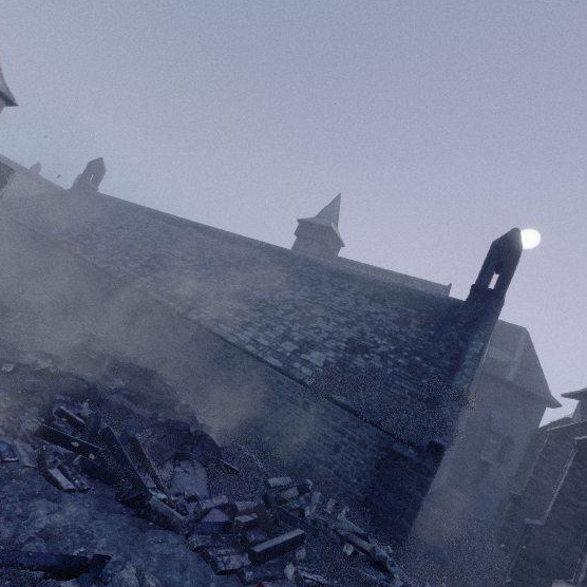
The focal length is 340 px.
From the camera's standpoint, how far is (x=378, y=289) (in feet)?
58.2

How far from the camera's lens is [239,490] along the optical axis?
316 inches

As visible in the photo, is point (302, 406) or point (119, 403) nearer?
point (119, 403)

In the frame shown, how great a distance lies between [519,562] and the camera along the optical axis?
9598 millimetres

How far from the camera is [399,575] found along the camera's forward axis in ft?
24.7

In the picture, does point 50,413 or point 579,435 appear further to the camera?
point 579,435

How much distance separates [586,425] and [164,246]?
24191 mm

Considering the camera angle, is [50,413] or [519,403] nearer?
[50,413]

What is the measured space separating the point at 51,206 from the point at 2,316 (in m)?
26.2

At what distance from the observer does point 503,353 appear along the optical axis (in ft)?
78.7

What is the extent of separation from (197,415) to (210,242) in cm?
1589

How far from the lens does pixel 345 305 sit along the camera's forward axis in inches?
643

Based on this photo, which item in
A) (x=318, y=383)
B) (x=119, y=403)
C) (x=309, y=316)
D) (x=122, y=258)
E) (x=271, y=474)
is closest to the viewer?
(x=119, y=403)

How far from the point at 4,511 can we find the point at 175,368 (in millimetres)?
10394

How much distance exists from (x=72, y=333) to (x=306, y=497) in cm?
1115

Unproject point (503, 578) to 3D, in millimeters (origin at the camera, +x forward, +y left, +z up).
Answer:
(10052, -6177, -8414)

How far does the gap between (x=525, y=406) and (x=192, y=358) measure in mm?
21476

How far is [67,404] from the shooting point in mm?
7770

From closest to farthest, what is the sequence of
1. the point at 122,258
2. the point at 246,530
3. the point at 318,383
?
the point at 246,530, the point at 318,383, the point at 122,258

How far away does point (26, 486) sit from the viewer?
5528 mm

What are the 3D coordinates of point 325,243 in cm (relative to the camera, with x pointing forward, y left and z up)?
(3490, -325, 512)

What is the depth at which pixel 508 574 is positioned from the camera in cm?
969

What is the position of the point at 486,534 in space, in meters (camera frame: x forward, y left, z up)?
(13.25, -7.48, -9.40)
